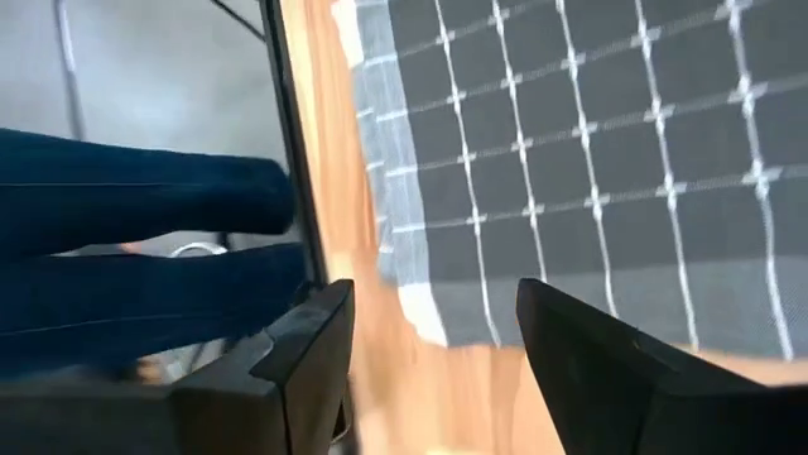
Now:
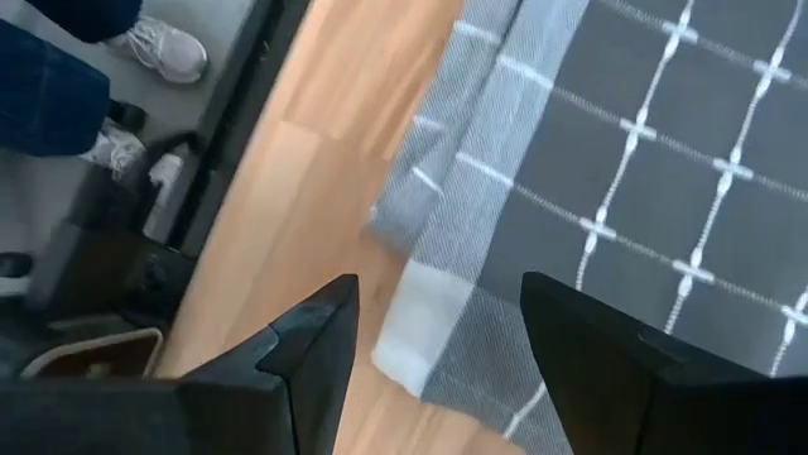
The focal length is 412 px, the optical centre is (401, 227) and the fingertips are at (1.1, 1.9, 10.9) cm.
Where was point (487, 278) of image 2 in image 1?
[435, 276]
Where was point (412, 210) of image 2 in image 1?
[388, 266]
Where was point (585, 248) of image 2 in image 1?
[475, 233]
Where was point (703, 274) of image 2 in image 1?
[539, 209]
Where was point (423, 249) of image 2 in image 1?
[400, 280]
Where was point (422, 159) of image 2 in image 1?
[383, 239]
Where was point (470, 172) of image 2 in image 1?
[401, 235]
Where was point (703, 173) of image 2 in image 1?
[509, 158]
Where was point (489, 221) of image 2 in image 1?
[423, 249]
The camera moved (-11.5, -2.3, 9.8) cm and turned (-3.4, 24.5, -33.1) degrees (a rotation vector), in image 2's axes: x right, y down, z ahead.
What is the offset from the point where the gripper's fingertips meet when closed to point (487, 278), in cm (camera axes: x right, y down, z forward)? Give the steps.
Match in image 1: (435, 276)
Lens distortion: small
Corrected for the turn = (435, 276) rotated by (3.4, -24.5, 33.1) degrees = (235, 214)
Disparity in x = 235 - 487 = -252 px
Pixels from centre = 235 - 401 = -166 px
Depth = (focal length * move right - pixels from centre * move ahead) / disparity = (412 * (-11.5) - (-166) * 9.8) / (-252) = (-4738 - (-1626.8)) / (-252) = -3111.2 / (-252) = 12.3 cm
Right of the camera = (x - centre x) * depth / focal length = (487 - 401) * 12.3 / 412 = 2.6 cm
Down from the camera = (y - centre y) * depth / focal length = (278 - 227) * 12.3 / 412 = 1.5 cm
Offset = (right, down, depth) - fingertips = (2.6, 1.5, 12.3) - (1.1, 1.9, 10.9) = (1.5, -0.4, 1.4) cm
Between the fingers? maybe
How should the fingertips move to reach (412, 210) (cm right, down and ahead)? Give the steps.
Match in image 1: (388, 266)
Lens distortion: small
Corrected for the turn = (388, 266) rotated by (3.4, -24.5, 33.1) degrees = (193, 176)
Disparity in x = 193 - 412 = -219 px
Pixels from centre = 193 - 401 = -208 px
Depth = (focal length * move right - pixels from centre * move ahead) / disparity = (412 * (-11.5) - (-208) * 9.8) / (-219) = (-4738 - (-2038.4)) / (-219) = -2699.6 / (-219) = 12.3 cm
Right of the camera = (x - centre x) * depth / focal length = (412 - 401) * 12.3 / 412 = 0.3 cm
Down from the camera = (y - centre y) * depth / focal length = (210 - 227) * 12.3 / 412 = -0.5 cm
Offset = (right, down, depth) - fingertips = (0.3, -0.5, 12.3) - (1.1, 1.9, 10.9) = (-0.8, -2.4, 1.4) cm
Between the fingers? no
